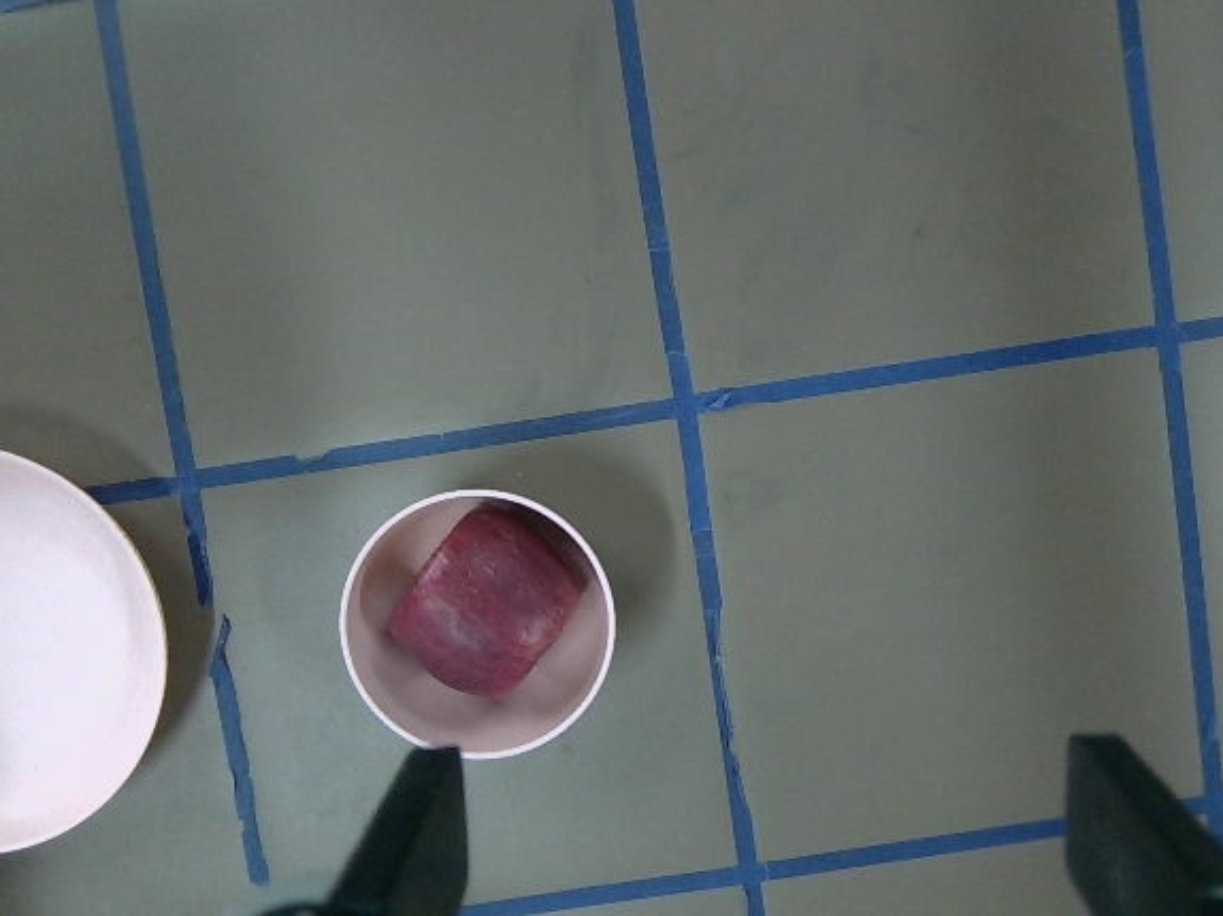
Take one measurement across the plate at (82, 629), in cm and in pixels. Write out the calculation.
Physical span ≈ 15.5 cm
Edges: (83, 493), (83, 821)
Apparent span = 821 − 493 = 328 px
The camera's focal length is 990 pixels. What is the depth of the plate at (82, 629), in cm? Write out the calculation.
Distance from the camera = focal length × physical span ÷ apparent span = 990 × 15.5 ÷ 328 = 46.8 cm
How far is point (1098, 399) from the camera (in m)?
0.474
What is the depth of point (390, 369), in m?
0.474
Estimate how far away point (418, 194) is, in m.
0.466
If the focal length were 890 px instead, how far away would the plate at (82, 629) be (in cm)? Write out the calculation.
Distance from the camera = focal length × physical span ÷ apparent span = 890 × 15.5 ÷ 328 = 42.1 cm
